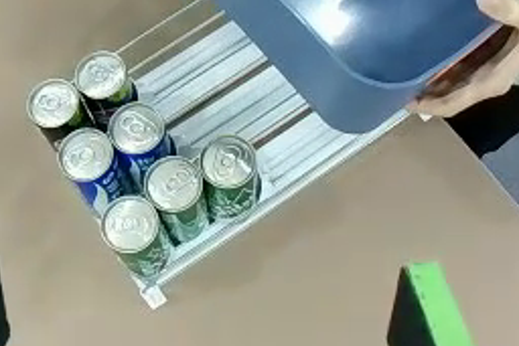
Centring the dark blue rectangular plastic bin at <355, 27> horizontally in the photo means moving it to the left.
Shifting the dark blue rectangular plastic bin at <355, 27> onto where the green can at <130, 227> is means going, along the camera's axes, 18.4 cm to the left, 17.2 cm down and 5.5 cm forward.
